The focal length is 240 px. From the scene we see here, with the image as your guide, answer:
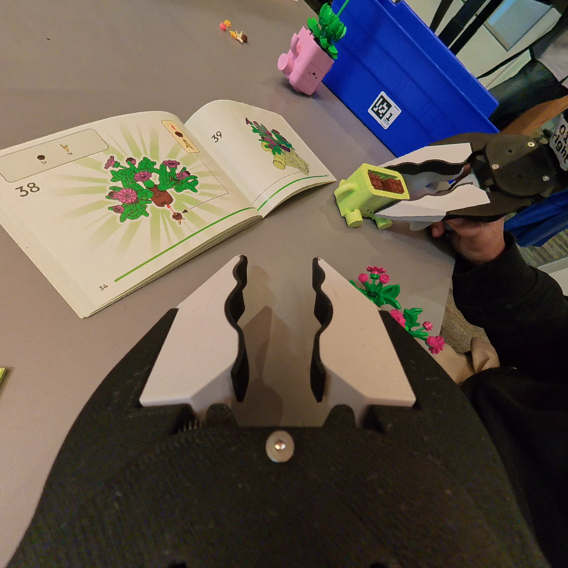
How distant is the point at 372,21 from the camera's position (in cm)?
29.8

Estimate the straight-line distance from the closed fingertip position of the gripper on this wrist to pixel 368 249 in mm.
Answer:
137

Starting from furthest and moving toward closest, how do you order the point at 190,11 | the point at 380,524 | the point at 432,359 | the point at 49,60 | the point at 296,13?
1. the point at 296,13
2. the point at 190,11
3. the point at 49,60
4. the point at 432,359
5. the point at 380,524

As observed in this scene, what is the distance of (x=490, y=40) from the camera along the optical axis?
3.688 metres

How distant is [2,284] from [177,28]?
31.3 cm

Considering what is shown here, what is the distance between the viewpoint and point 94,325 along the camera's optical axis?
123mm

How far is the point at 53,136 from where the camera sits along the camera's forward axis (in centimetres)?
14.1

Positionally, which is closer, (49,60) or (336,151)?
(49,60)

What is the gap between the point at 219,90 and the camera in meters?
0.248

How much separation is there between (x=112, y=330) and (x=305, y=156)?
0.236 metres

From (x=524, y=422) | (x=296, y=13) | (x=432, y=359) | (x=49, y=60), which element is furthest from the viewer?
(x=296, y=13)

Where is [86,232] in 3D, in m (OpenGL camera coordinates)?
(-0.109, 0.028, -0.132)

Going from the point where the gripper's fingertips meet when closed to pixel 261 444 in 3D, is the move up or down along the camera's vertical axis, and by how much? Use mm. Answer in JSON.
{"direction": "down", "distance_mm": 48}

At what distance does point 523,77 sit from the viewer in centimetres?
132.3

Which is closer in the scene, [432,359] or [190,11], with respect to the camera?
[432,359]

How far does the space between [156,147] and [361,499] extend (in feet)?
0.672

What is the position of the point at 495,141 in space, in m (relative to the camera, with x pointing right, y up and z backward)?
(0.213, 0.144, -0.240)

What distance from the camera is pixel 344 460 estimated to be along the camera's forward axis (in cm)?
4.8

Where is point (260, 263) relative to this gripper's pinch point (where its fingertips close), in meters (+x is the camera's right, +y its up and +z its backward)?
(-0.018, 0.002, -0.032)

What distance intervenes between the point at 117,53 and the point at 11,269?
21.0 cm

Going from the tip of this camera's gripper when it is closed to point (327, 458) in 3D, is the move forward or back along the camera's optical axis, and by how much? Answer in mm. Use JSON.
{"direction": "back", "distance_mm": 104}

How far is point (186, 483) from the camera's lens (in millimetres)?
45

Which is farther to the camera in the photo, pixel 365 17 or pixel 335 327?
pixel 365 17

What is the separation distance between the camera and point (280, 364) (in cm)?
15.9

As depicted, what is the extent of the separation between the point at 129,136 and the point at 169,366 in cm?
16.4

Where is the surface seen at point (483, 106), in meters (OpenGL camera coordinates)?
(0.362, 0.321, -0.432)

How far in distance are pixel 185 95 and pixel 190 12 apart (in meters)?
0.161
